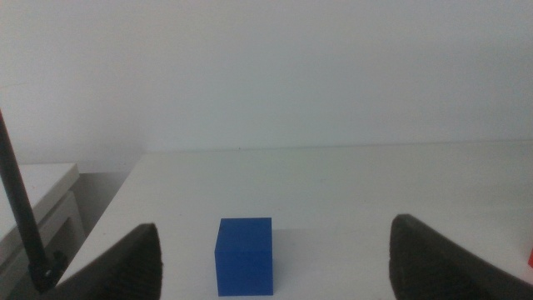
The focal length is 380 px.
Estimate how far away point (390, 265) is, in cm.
11.8
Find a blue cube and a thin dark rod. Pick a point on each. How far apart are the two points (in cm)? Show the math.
Blue cube: at (245, 256), depth ≈ 32.0 cm
Thin dark rod: at (21, 208), depth ≈ 40.8 cm
Offset in the image plane ≈ 24.7 cm
Depth offset = 40.8 - 32.0 = 8.8 cm
Total distance = √(offset in the image plane² + depth offset²) = √(24.7² + 8.8²) = 26.2 cm
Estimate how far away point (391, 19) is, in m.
0.57
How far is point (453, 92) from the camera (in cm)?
61.9
